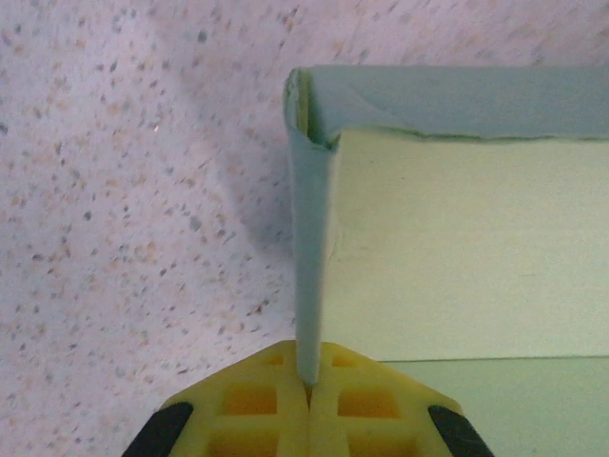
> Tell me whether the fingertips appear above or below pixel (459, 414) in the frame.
The fingertips appear above pixel (459, 414) in the frame.
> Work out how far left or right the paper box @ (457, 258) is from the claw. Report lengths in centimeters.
I'd say 4.1 centimeters to the right.
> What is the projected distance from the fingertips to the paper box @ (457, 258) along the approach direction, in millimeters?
21 millimeters or so.
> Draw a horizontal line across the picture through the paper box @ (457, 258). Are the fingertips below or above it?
In the picture, the fingertips are below the paper box @ (457, 258).
